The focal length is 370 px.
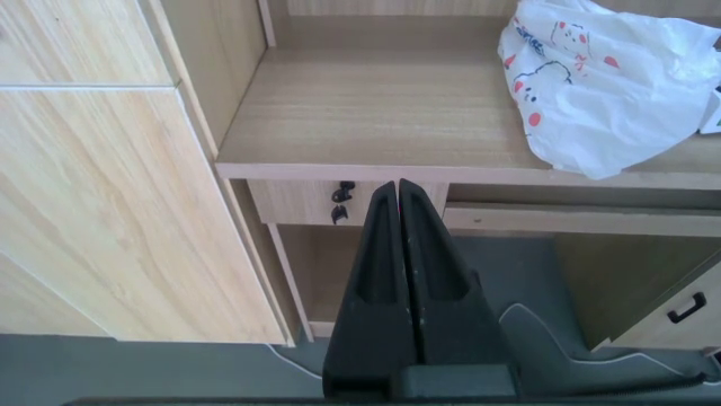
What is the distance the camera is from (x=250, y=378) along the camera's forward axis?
946 millimetres

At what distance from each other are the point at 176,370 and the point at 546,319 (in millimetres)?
1001

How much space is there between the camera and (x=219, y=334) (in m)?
0.895

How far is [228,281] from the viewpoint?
2.319 ft

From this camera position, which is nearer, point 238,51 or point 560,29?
point 560,29

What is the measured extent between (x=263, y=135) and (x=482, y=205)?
33.0 cm

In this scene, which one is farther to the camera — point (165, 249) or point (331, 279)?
point (331, 279)

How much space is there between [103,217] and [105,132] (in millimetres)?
180

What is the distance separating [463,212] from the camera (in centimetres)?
56.1

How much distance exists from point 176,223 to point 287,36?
1.300ft

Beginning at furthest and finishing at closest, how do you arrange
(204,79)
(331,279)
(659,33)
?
1. (331,279)
2. (204,79)
3. (659,33)

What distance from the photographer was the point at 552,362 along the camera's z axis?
100.1cm

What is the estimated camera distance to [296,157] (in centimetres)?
48.6

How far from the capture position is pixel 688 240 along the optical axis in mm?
715

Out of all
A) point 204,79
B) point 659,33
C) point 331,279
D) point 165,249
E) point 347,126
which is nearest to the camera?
point 659,33

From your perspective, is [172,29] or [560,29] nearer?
[172,29]

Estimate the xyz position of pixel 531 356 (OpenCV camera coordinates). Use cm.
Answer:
(45.4, 37.6, 100.8)

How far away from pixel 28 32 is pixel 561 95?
557mm

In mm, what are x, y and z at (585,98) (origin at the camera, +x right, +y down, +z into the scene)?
(248, -129, 416)

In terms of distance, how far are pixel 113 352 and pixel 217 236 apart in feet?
2.136

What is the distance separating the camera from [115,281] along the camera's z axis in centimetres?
72.2

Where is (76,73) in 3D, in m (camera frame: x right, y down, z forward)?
(-0.297, -0.148, 0.392)

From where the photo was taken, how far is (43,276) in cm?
71.8
